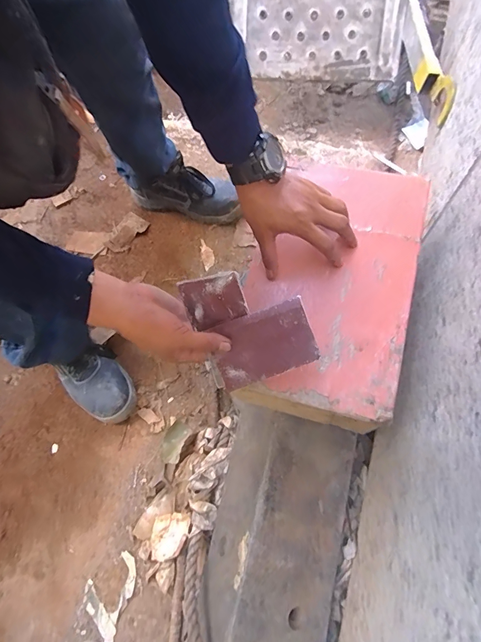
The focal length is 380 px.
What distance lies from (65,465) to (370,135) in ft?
3.65

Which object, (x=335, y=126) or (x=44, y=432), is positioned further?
(x=335, y=126)

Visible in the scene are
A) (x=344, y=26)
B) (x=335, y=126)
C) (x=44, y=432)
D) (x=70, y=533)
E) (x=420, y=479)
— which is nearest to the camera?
(x=420, y=479)

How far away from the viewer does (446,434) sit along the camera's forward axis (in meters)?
0.39

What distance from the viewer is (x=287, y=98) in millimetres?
1111

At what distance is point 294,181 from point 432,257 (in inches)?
11.18

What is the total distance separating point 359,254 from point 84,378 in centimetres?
56.8

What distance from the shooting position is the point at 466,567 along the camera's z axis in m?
0.29

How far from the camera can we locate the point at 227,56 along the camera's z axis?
0.37 meters

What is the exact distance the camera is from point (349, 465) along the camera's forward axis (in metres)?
0.63

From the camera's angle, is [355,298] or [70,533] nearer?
[355,298]

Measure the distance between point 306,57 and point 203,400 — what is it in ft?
2.78

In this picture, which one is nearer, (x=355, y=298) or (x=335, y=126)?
(x=355, y=298)

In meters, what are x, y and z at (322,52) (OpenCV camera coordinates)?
(0.198, -0.648, 0.917)

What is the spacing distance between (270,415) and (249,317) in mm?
243

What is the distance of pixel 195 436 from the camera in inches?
29.54

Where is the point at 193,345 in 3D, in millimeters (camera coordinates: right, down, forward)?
(-52, 28, 427)

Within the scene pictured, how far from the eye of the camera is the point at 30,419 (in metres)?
0.81

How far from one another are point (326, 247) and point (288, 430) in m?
0.29

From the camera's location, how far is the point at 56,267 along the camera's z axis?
37.4cm

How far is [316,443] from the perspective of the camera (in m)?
0.61

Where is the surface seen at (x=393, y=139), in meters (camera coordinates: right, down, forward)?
(0.419, -0.496, 1.039)

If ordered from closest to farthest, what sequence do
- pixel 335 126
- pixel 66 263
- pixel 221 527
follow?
pixel 66 263, pixel 221 527, pixel 335 126
